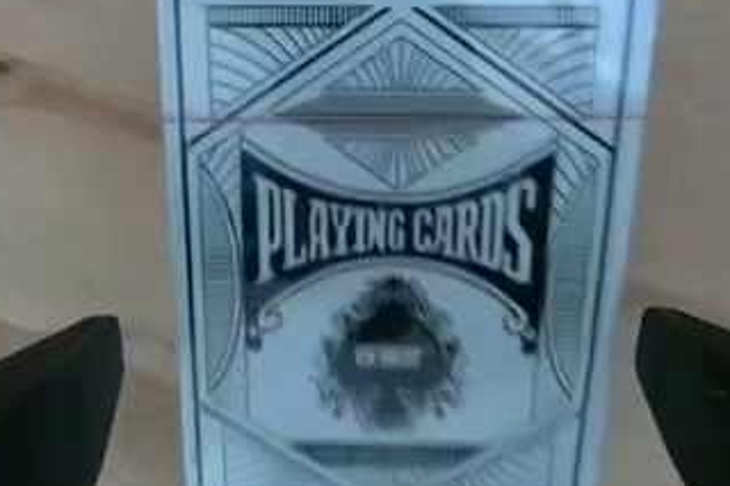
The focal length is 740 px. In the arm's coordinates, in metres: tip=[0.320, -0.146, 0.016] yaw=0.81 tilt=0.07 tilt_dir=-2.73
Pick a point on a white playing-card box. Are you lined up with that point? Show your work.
White playing-card box: pixel (404, 245)
Going straight down, the gripper lands at: (375, 334)
Gap right in the picture ≈ 0.004 m
Gap up in the picture ≈ 0.013 m
Picture right, in the arm's axes = (cos(yaw), sin(yaw)) = (cos(0.81), sin(0.81)) = (0.689, 0.724)
Picture up, in the arm's axes = (-sin(yaw), cos(yaw)) = (-0.724, 0.689)
Move = gap right × picture right + gap up × picture up = 0.004 × (0.689, 0.724) + 0.013 × (-0.724, 0.689) = (-0.007, 0.012) m
Goal = tip + move = (0.320, -0.146) + (-0.007, 0.012) = (0.313, -0.134) m
Distance to move = √((-0.007)² + 0.012²) = 0.014 m
Lined up (within 0.02 m)? 0.014 < 0.02, so yes
